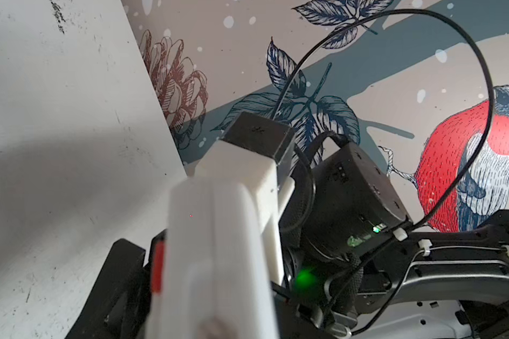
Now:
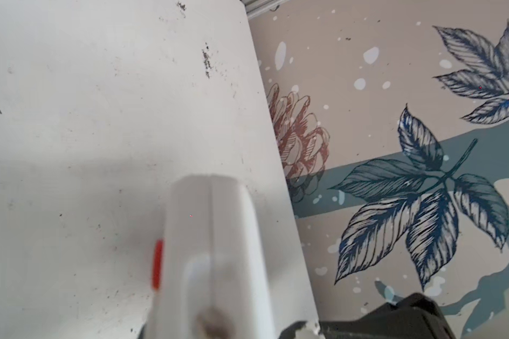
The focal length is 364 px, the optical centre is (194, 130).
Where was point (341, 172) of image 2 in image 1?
[221, 112]
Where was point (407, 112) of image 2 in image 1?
[273, 45]
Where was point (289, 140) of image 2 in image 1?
[168, 88]
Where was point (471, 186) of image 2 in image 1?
[329, 106]
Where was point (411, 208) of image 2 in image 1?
hidden
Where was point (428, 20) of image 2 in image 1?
out of view
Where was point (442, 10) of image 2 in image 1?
out of view
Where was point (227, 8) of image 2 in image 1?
out of view
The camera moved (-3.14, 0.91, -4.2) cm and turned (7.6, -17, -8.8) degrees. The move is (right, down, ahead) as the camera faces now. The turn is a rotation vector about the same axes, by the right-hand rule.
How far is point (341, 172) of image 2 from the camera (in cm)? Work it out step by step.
In image 1: (221, 112)
Lens distortion: small
With the camera's turn undone = (221, 112) rotated by (-7.6, 17, 8.8) degrees = (334, 174)
Disparity in x = 334 - 341 = -7 px, too small to triangulate
Depth ≈ 79.9 cm
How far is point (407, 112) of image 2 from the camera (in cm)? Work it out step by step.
In image 1: (273, 45)
Lens distortion: small, but non-square pixels can throw off triangulation
Depth ≈ 74.0 cm
